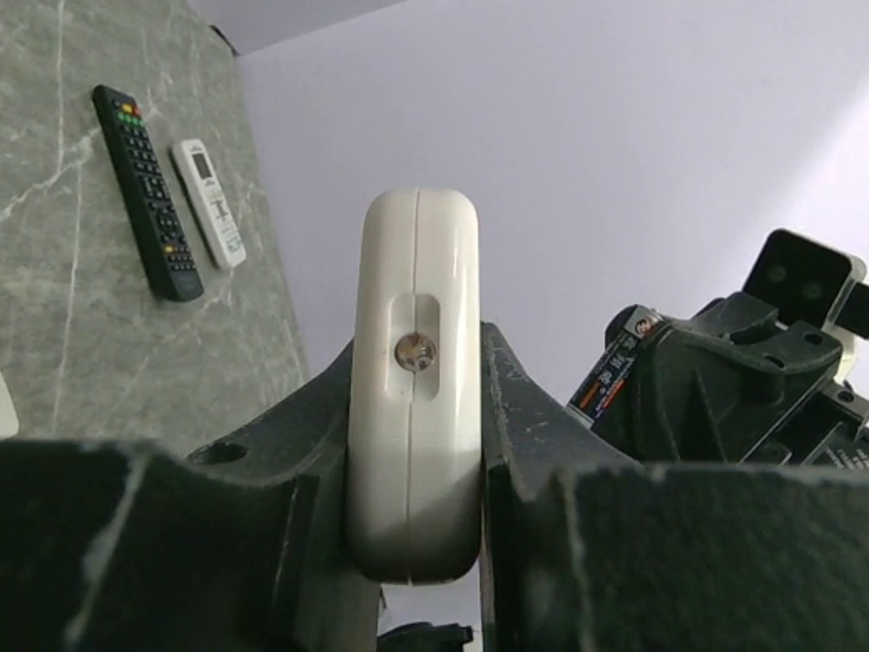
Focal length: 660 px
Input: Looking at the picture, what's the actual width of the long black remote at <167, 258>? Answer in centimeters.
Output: 3.6 cm
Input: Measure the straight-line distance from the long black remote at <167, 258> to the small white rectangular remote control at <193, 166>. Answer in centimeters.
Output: 13.8 cm
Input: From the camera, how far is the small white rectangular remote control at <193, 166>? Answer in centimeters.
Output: 62.6 cm
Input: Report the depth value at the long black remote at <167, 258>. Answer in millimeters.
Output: 522 mm
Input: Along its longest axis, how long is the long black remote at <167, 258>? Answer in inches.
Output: 7.3 in
